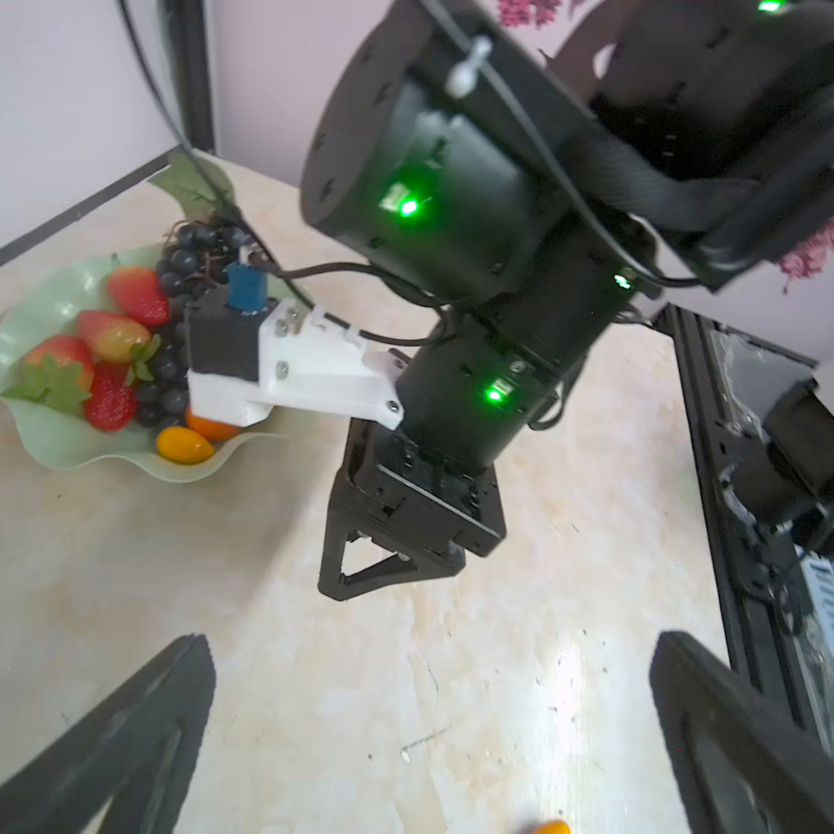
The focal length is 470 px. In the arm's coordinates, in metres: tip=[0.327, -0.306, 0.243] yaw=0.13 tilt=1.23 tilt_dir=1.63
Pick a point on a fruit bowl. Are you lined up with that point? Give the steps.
Fruit bowl: at (57, 440)
Going straight down, the gripper lands at: (341, 795)
Gap right in the image ≈ -0.200 m
Gap up in the image ≈ 0.156 m
Image right, in the arm's axes = (cos(yaw), sin(yaw)) = (cos(0.13), sin(0.13)) = (0.992, 0.130)
Image up, in the arm's axes = (-sin(yaw), cos(yaw)) = (-0.130, 0.992)
Move = gap right · image right + gap up · image up = -0.200 · (0.992, 0.130) + 0.156 · (-0.130, 0.992) = (-0.219, 0.129) m
New position = tip + move = (0.327, -0.306) + (-0.219, 0.129) = (0.108, -0.177) m
Length of the move = √((-0.219)² + 0.129²) = 0.254 m
Lined up (within 0.02 m)? 0.254 ≥ 0.02, so no
